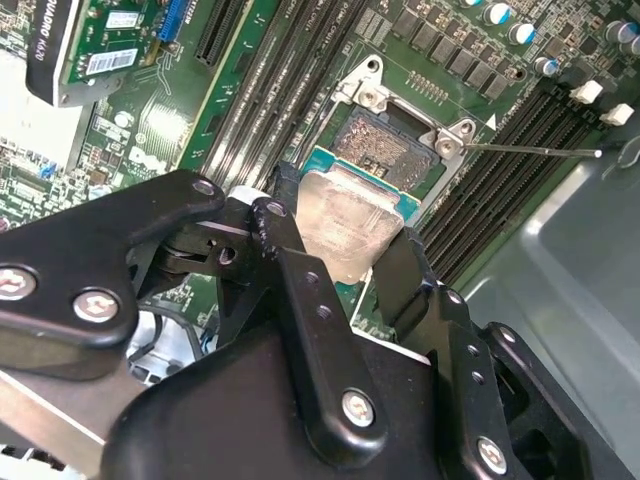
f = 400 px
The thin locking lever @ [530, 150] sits 19 centimeters from the camera.
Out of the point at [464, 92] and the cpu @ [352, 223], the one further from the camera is the point at [464, 92].
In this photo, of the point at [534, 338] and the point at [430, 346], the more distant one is the point at [534, 338].
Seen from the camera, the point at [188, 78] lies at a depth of 19 centimeters.
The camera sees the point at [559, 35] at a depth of 18 centimeters.
